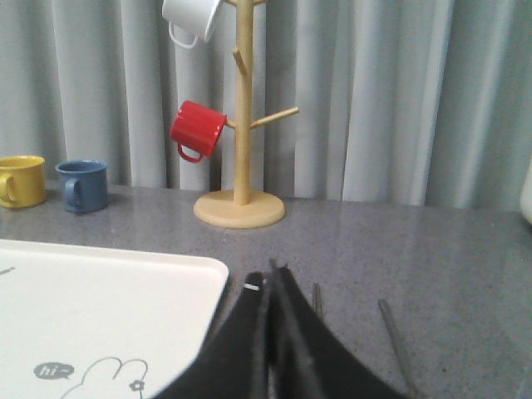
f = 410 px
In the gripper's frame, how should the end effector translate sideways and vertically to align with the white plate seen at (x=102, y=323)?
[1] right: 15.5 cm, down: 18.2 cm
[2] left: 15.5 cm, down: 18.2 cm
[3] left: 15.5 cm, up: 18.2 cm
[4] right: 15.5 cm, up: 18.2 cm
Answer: 2
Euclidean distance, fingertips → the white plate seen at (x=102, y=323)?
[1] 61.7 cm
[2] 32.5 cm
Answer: 2
